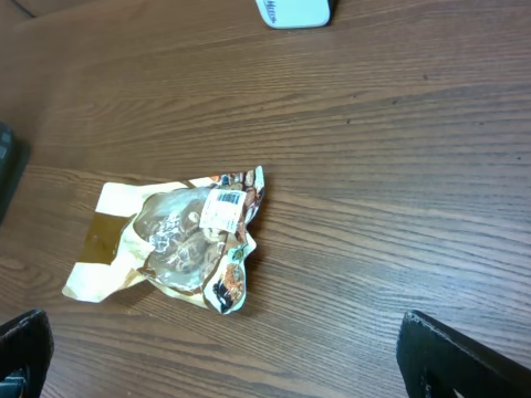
Along the line the hand is pointing, how far ahead of the fingertips does the white barcode label at x=221, y=211 lie? Roughly is fine. -> 252 mm.
